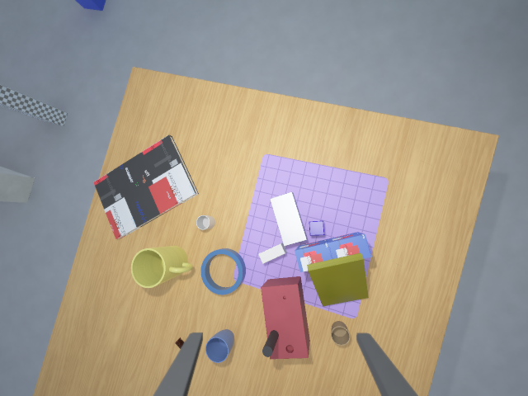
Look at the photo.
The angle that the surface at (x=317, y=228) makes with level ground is 0°.
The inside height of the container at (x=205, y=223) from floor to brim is 0.03 m.
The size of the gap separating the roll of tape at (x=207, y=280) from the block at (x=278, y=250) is 0.04 m.
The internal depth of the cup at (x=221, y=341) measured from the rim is 0.05 m.
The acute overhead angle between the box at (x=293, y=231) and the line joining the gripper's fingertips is 73°.
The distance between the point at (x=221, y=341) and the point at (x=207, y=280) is 0.14 m.
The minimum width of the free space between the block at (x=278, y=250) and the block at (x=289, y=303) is 0.04 m.
